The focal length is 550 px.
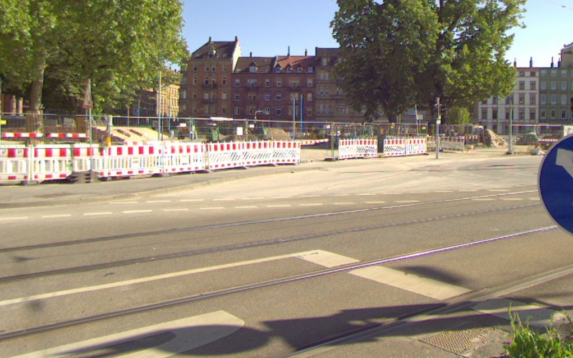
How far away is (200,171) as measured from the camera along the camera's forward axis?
19118 mm

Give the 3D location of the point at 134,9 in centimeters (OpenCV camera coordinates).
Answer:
(-778, -838, 2791)

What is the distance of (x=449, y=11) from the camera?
55.5m

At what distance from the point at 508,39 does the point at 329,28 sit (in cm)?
1890

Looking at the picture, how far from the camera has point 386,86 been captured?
52.9 meters

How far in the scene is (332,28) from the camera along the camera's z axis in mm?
60115

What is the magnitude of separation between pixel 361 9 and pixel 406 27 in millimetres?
6539

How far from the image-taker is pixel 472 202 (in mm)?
11007

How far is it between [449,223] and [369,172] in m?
10.1

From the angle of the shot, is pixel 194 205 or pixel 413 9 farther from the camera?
pixel 413 9

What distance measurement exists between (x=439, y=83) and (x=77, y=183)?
5232 cm

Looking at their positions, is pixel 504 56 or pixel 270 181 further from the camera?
pixel 504 56

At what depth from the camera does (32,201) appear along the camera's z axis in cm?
1130

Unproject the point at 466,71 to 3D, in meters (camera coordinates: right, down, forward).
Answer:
(17.31, -9.92, 52.02)

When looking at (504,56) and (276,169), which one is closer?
(276,169)

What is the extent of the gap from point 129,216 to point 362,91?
53826 millimetres

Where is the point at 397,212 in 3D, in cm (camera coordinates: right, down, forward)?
(194, 54, 965)

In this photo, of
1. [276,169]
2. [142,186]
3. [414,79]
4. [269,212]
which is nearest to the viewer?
[269,212]

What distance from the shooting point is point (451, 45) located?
55551 mm

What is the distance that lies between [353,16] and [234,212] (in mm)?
46975

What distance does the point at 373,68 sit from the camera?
56.4 metres

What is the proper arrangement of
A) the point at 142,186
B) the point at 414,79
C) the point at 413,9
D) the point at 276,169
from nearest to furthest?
the point at 142,186, the point at 276,169, the point at 413,9, the point at 414,79

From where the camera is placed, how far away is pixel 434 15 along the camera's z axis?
58793 mm
